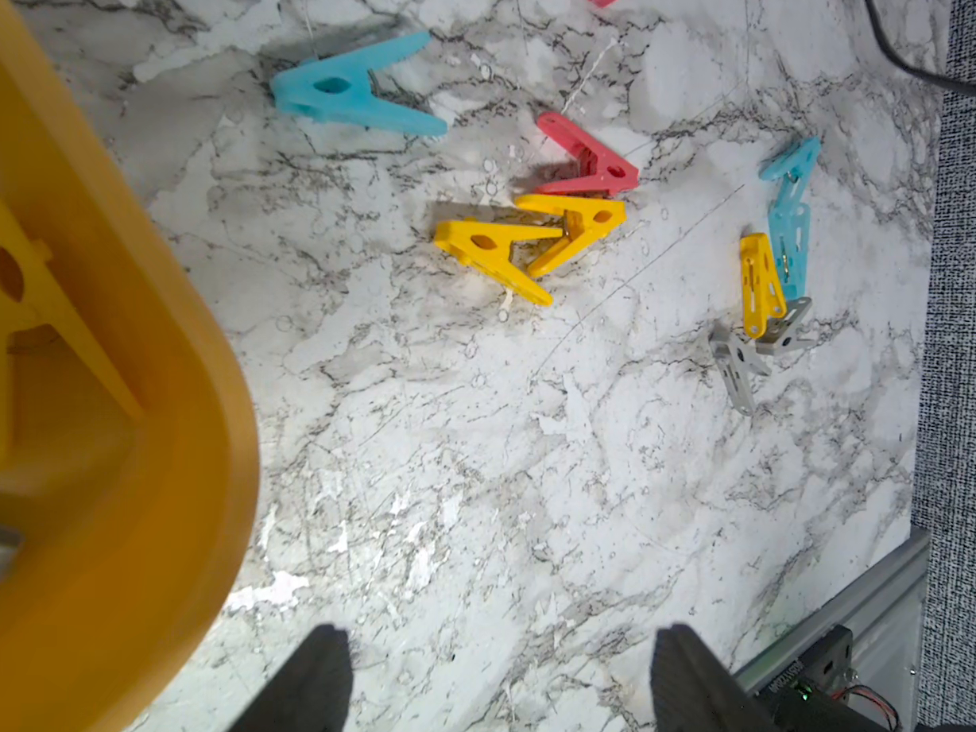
> If someone blew on the yellow-orange storage box located at x=207, y=389 from the side facing the middle of the photo, which way would it drift in the image, left or right?
Left
> Wiping the photo from its left edge toward its right edge, which gets reached sooner, the teal clothespin located at x=348, y=89 or the yellow clothespin located at x=7, y=299?
The yellow clothespin
> Camera's view: is leftward or rightward the way to push the teal clothespin located at x=348, y=89 so it ends up touching the yellow clothespin located at x=7, y=299?
Leftward
